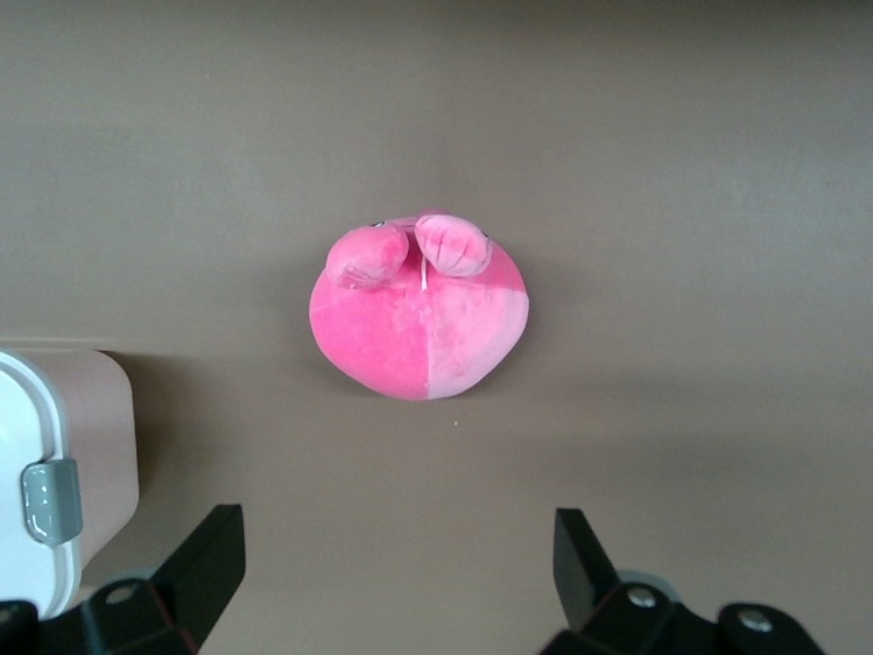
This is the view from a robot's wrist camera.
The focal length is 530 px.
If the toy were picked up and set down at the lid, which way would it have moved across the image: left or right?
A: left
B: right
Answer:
A
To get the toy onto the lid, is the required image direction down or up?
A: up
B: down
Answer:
B
